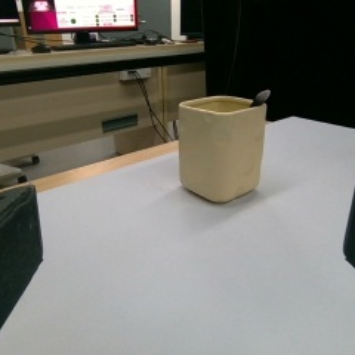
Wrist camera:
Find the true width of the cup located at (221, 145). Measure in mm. 96 mm.
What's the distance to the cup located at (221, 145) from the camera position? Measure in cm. 34.3 cm.
